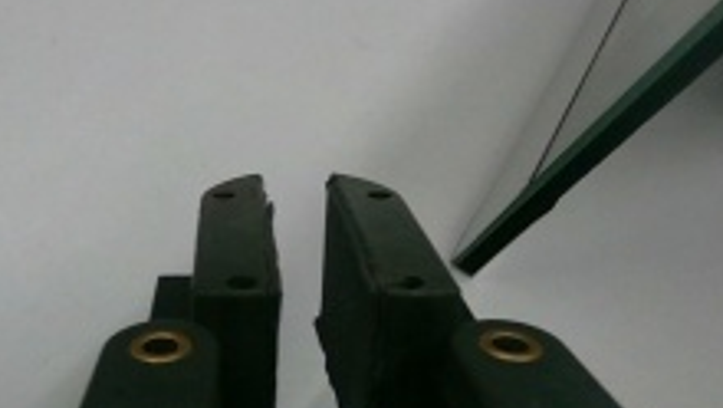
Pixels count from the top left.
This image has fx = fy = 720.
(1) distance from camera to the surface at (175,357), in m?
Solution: approx. 0.068 m
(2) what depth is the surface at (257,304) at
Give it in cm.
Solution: approx. 7.7 cm
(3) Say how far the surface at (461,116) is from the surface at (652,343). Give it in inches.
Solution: approx. 2.7 in
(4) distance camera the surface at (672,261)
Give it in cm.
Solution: approx. 16.6 cm
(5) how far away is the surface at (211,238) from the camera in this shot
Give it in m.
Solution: approx. 0.089 m
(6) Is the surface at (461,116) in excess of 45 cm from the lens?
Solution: no
